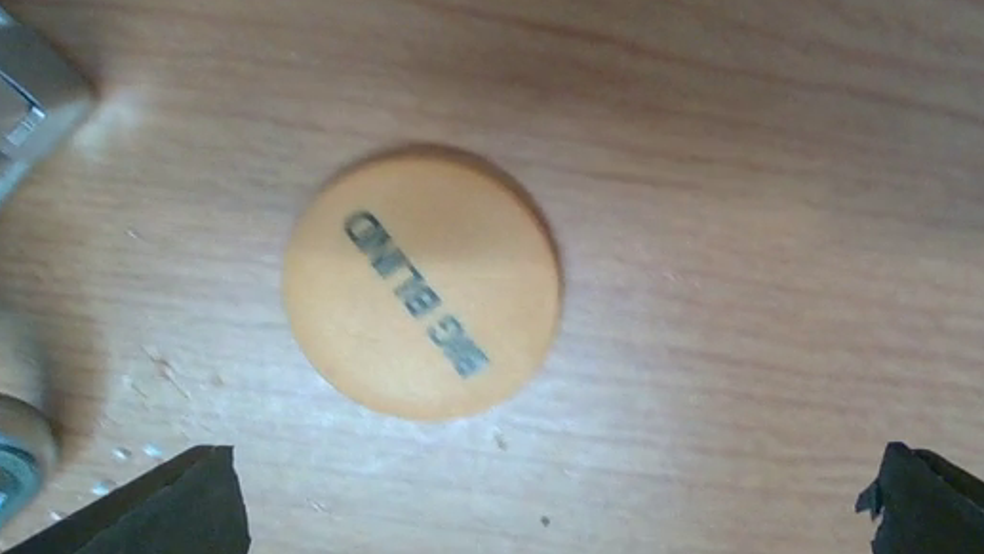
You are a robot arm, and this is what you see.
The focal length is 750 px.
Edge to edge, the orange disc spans 4.9 centimetres.
